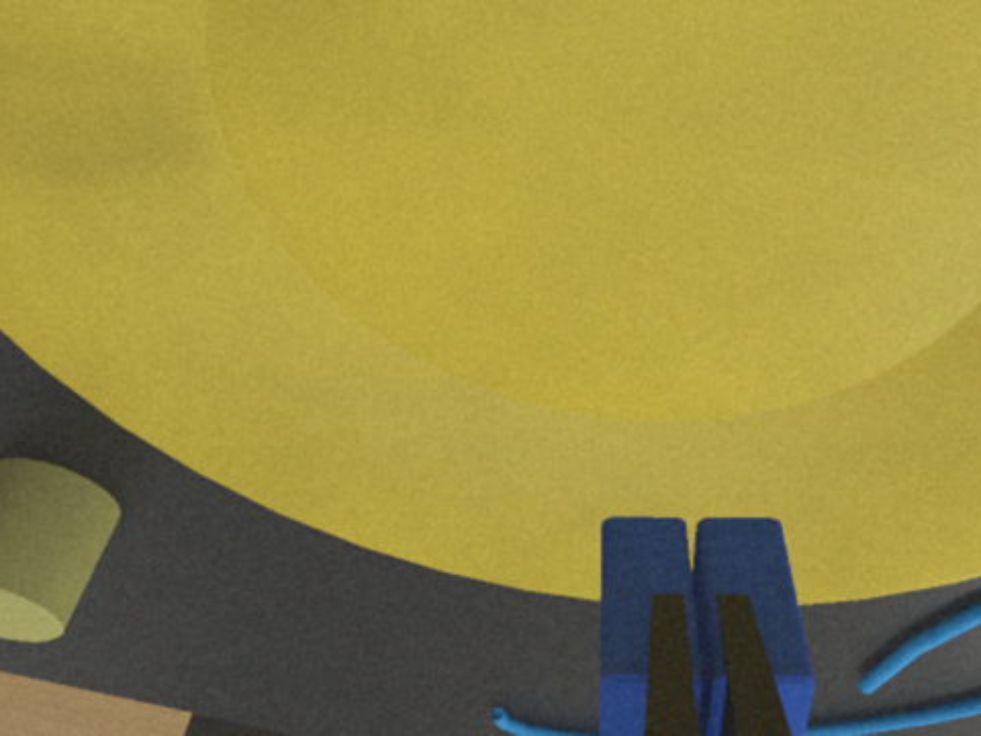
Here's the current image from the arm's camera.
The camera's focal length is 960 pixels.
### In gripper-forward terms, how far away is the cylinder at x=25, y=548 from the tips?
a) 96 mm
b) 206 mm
a

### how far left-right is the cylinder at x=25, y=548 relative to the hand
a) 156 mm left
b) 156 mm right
a

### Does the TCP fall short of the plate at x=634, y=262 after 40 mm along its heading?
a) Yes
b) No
a

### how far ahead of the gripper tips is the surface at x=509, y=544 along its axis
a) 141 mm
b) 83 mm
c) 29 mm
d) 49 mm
b

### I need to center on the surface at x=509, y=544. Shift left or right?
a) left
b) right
a

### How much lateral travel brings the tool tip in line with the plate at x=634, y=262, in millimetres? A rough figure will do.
4 mm left.

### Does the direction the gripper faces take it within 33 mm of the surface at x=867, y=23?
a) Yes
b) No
b

